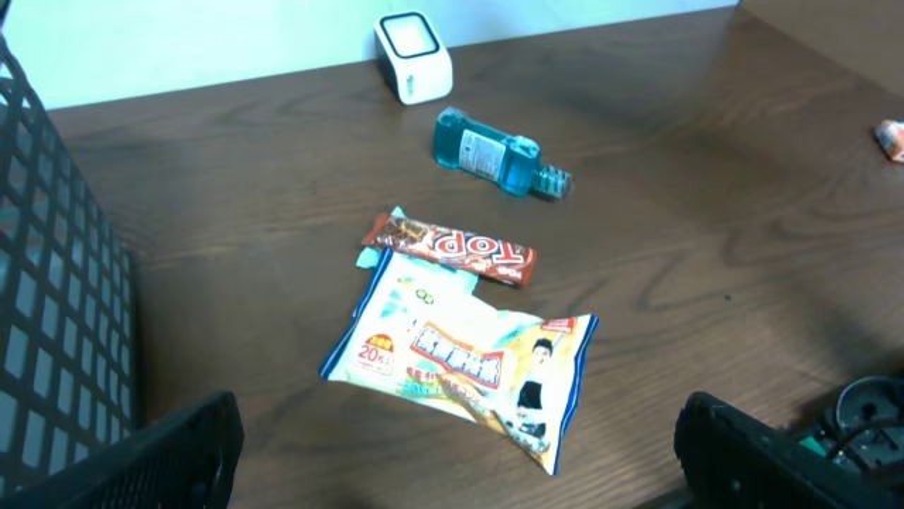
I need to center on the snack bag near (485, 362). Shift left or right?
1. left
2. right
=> 2. right
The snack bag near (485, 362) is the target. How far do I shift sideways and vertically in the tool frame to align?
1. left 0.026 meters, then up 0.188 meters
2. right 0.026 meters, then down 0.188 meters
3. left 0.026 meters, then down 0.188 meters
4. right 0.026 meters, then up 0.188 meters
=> 2. right 0.026 meters, then down 0.188 meters
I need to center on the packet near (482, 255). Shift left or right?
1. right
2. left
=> 1. right
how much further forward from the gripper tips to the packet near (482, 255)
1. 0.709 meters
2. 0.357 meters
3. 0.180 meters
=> 2. 0.357 meters
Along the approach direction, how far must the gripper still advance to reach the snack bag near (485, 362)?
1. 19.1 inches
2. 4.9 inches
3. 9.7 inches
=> 3. 9.7 inches
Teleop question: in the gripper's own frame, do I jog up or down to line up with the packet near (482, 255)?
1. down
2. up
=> 1. down
